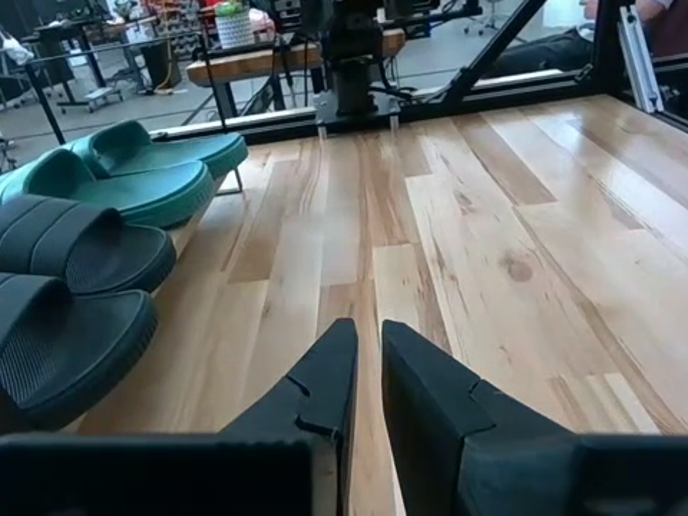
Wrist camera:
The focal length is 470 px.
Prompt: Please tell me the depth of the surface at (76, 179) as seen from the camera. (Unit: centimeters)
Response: 45.6 centimeters

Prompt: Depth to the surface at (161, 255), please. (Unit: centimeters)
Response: 32.2 centimeters

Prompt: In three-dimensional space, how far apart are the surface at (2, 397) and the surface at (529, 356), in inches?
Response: 11.3 inches

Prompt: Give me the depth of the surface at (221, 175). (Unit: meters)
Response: 0.480 meters

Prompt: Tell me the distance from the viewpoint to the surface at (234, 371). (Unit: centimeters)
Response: 32.0 centimeters

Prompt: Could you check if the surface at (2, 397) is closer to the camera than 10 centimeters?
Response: nope

